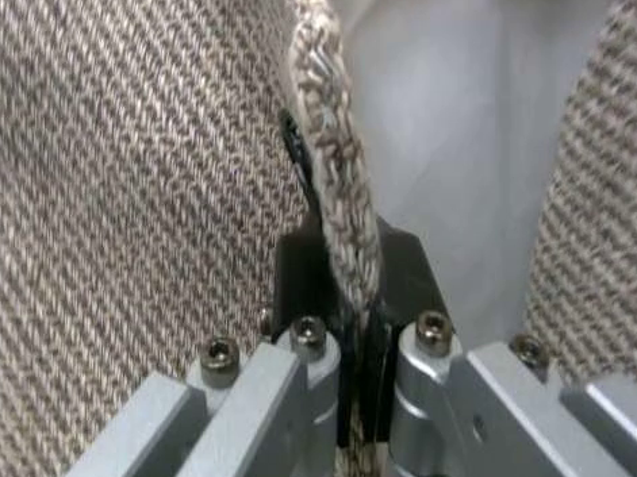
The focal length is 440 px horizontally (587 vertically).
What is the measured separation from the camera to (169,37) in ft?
0.453

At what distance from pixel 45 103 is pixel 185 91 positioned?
0.150 ft

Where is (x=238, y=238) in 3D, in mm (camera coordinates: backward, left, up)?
(-141, 26, 0)

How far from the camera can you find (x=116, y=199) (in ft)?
0.454

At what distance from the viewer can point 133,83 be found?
0.136 metres

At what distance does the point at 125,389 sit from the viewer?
0.470 ft

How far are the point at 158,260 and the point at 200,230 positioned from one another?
0.052 feet

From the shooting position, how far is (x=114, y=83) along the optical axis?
0.136 m

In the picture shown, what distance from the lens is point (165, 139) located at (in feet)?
0.447

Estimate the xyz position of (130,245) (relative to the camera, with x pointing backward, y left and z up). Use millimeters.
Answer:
(-140, 61, -2)

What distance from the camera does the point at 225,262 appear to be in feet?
0.465

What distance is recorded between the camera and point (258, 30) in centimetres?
13.8

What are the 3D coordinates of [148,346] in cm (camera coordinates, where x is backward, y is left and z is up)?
(-14.3, 5.7, -2.7)

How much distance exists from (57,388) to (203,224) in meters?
0.064

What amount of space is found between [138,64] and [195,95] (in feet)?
0.065

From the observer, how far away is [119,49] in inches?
5.37

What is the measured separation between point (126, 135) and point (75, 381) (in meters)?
0.063
